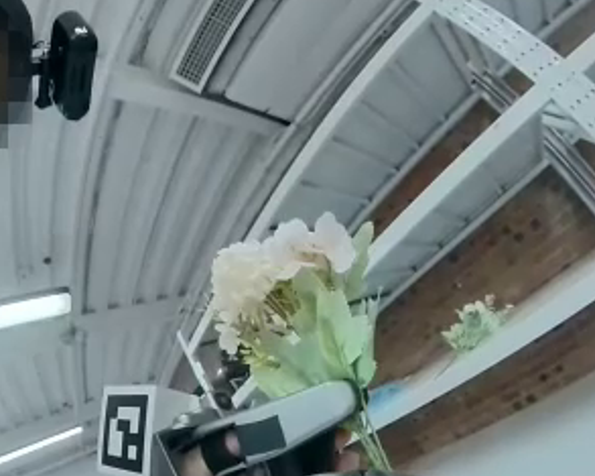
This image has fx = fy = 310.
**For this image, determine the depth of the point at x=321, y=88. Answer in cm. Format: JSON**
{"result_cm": 170.4}

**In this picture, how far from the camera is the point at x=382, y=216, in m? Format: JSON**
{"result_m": 1.562}

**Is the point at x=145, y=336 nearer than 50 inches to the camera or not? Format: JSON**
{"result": false}

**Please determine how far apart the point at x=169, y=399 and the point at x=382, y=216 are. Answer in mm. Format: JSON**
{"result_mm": 1488}

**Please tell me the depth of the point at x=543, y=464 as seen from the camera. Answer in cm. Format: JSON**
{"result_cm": 56.3}

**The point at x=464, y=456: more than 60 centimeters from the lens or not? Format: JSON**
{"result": true}

